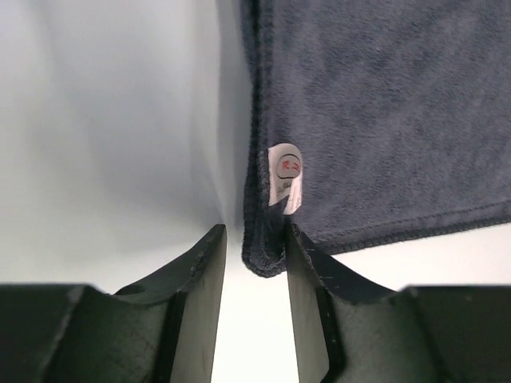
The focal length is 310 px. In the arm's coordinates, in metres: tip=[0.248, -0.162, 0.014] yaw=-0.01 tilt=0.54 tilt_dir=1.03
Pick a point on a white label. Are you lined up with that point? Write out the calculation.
White label: at (285, 177)
Where the gripper would land: (251, 226)
Gap right in the picture: about 0.015 m
Gap up in the picture: about 0.025 m
Picture right, in the arm's axes = (cos(yaw), sin(yaw)) = (cos(-0.01), sin(-0.01)) = (1.000, -0.010)
Picture up, in the arm's axes = (-sin(yaw), cos(yaw)) = (0.010, 1.000)
Move = gap right * picture right + gap up * picture up = 0.015 * (1.000, -0.010) + 0.025 * (0.010, 1.000) = (0.015, 0.025) m
Target = tip + move = (0.248, -0.162) + (0.015, 0.025) = (0.263, -0.137) m
Length of the move = sqrt(0.015^2 + 0.025^2) = 0.029 m
Lined up (within 0.02 m)? 0.029 >= 0.02, so no
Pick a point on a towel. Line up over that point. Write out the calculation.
Towel: at (384, 120)
Where the gripper would land: (251, 226)
Gap right in the picture: about 0.066 m
Gap up in the picture: about 0.047 m
Picture right, in the arm's axes = (cos(yaw), sin(yaw)) = (cos(-0.01), sin(-0.01)) = (1.000, -0.010)
Picture up, in the arm's axes = (-sin(yaw), cos(yaw)) = (0.010, 1.000)
Move = gap right * picture right + gap up * picture up = 0.066 * (1.000, -0.010) + 0.047 * (0.010, 1.000) = (0.066, 0.046) m
Target = tip + move = (0.248, -0.162) + (0.066, 0.046) = (0.314, -0.116) m
Length of the move = sqrt(0.066^2 + 0.046^2) = 0.080 m
Lined up before moving (within 0.02 m)? 0.080 >= 0.02, so no
